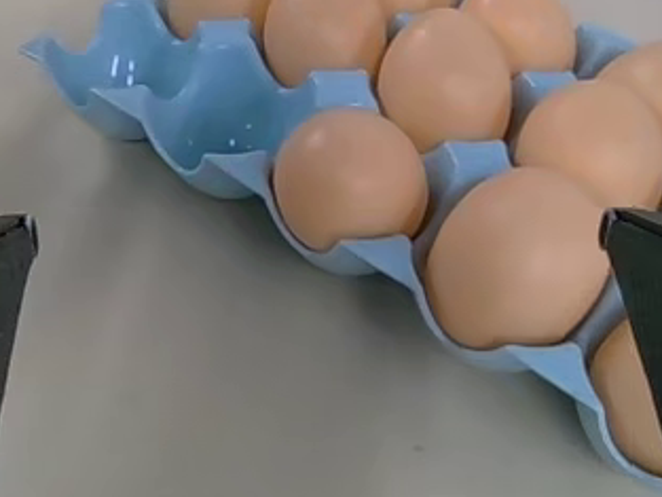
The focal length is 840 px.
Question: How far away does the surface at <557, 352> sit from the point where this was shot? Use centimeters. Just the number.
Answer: 19.8

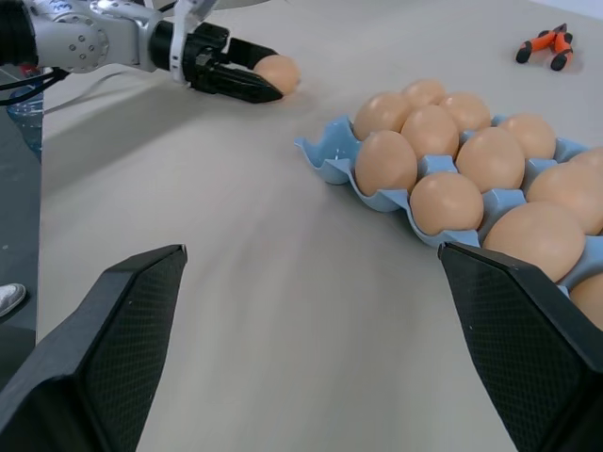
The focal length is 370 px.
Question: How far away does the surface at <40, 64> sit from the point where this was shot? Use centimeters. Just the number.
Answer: 32.1

